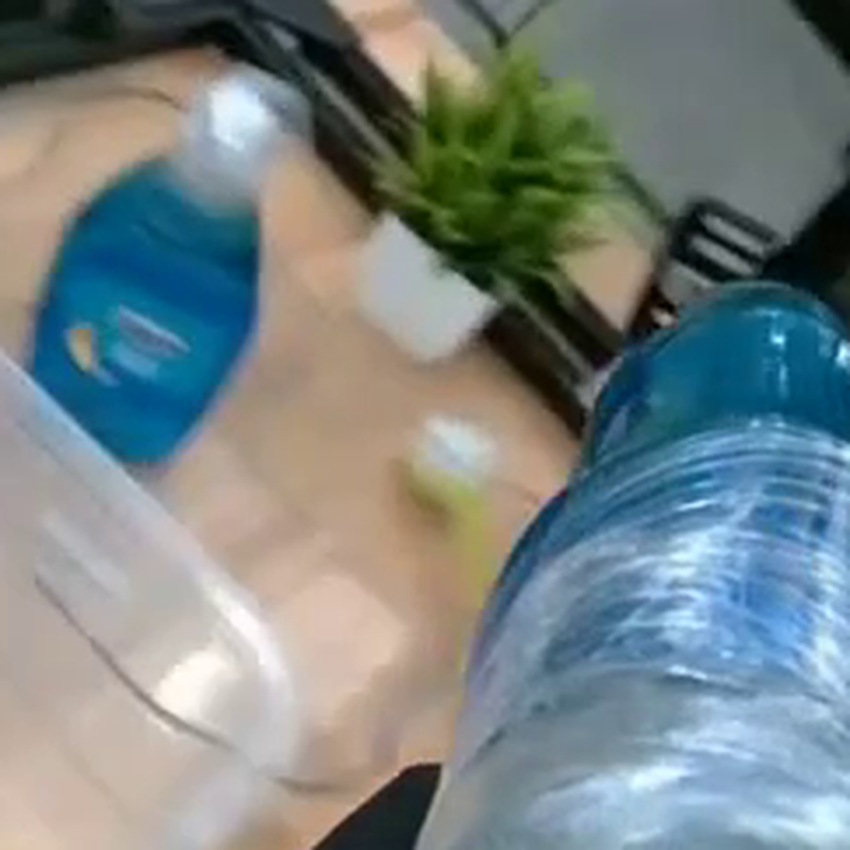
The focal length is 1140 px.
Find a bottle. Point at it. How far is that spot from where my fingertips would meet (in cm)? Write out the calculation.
Where the fingertips would meet: pixel (653, 776), depth ≈ 11.0 cm
Bottle: pixel (145, 320), depth ≈ 40.8 cm
Ahead = object depth − fingertip depth = 40.8 − 11.0 = 29.8 cm
Right of the fingertips ≈ -15.6 cm
Down from the fingertips ≈ -11.2 cm
Distance = √(ahead² + right² + down²) = √(29.8² + (-15.6)² + (-11.2)²) = 35.5 cm
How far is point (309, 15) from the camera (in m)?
0.64
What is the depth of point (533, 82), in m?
0.49
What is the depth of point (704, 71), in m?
2.58
